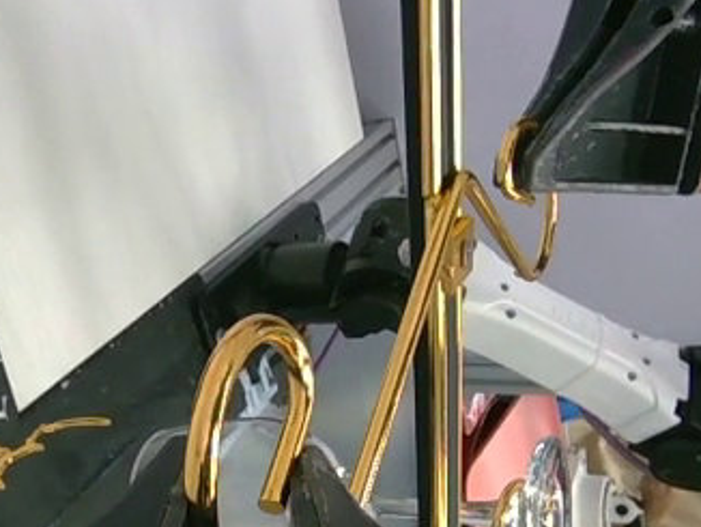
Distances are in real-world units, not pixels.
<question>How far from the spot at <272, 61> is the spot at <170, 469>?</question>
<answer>23.3 in</answer>
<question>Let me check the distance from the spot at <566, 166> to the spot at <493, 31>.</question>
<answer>21.4 in</answer>
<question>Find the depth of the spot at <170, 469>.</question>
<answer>4.8 in</answer>
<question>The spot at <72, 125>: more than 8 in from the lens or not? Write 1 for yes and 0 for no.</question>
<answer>1</answer>
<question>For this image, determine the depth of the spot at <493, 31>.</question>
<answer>32.8 in</answer>
